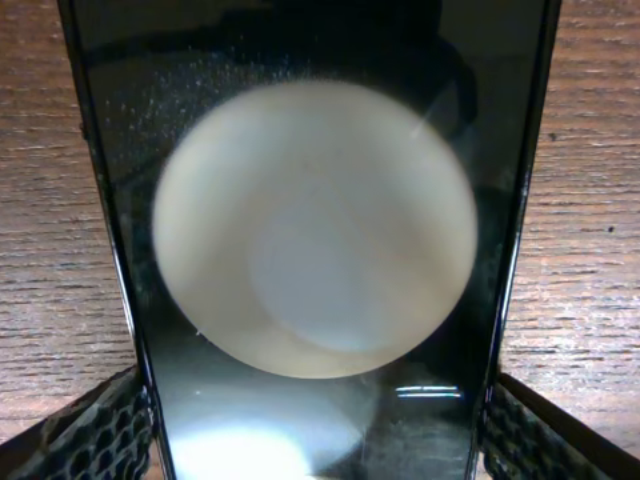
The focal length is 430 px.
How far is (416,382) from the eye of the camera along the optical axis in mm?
90

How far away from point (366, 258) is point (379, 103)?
26 millimetres

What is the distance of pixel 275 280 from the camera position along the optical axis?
7.8cm

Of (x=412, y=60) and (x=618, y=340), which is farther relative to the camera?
(x=618, y=340)

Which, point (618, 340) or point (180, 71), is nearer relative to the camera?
point (180, 71)

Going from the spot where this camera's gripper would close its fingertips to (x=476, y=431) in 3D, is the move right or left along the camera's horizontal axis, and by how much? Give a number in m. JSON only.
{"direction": "right", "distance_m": 0.034}

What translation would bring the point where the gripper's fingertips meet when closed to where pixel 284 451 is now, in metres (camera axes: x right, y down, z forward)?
(-0.008, 0.013, 0.001)

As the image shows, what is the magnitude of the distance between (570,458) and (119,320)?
0.09 metres

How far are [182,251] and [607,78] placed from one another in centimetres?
7.9

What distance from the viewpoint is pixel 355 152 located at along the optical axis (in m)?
0.07

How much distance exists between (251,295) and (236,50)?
4.2cm

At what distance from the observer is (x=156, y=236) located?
0.252 feet

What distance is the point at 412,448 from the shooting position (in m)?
0.10

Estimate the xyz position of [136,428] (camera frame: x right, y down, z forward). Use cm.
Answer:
(-3.6, 3.7, 8.6)

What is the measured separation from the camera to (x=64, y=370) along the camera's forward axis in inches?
3.81

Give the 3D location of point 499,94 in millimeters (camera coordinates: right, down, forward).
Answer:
(29, -24, 70)

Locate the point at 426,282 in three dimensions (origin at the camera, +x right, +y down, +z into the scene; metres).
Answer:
(0.020, 0.008, 0.080)

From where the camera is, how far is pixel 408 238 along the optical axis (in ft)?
0.25

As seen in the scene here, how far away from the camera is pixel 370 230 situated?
0.07 metres

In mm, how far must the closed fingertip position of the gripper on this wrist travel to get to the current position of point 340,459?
16

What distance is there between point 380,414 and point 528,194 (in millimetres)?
54

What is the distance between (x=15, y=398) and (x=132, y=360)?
0.03 m

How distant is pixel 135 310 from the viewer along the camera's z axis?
8.4 cm
